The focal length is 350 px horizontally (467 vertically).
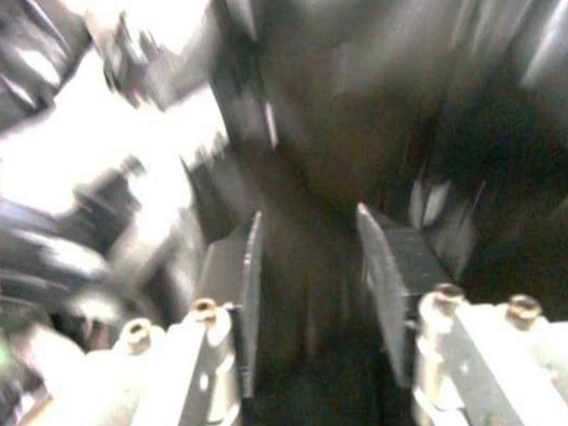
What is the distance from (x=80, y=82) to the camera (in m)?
0.459

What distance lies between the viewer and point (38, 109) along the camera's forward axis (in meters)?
0.449

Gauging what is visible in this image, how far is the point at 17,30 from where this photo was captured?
18.13 inches

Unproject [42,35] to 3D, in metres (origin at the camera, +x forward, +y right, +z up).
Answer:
(0.465, -0.329, 0.182)

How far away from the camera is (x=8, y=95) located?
0.444m

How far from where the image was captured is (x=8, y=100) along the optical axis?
44.4cm

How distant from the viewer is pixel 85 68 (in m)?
0.464

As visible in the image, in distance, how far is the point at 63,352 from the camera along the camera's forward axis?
42.8 centimetres

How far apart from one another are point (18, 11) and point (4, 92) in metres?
0.090

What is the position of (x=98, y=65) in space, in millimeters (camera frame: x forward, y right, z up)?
(465, -252, 151)

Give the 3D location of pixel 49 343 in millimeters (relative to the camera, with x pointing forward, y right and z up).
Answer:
(421, -284, -118)

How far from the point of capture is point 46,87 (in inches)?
17.98

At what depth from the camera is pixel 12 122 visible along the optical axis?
43.9cm
